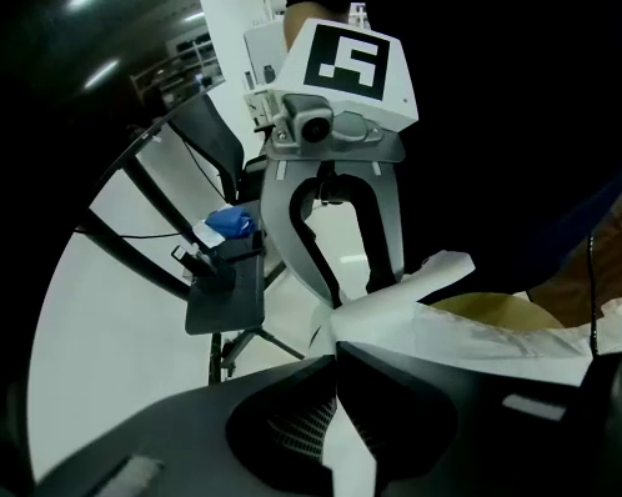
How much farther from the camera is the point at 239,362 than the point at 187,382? Just about 244 mm.
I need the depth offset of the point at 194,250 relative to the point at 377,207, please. Roughly 326 mm farther from the camera.
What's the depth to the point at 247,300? Its depth is about 476 mm.
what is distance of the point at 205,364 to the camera Its depth is about 840 mm.
